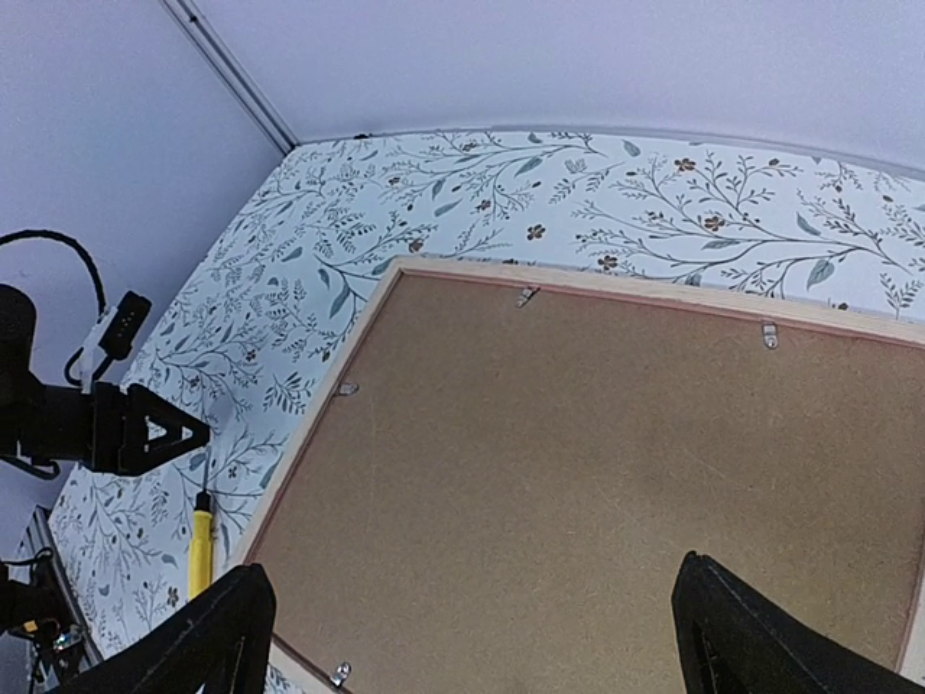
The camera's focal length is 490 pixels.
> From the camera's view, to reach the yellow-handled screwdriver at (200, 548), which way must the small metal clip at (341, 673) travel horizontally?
left
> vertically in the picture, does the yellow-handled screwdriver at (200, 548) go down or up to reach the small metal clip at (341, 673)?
down
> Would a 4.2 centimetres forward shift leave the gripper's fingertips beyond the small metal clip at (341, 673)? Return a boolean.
False
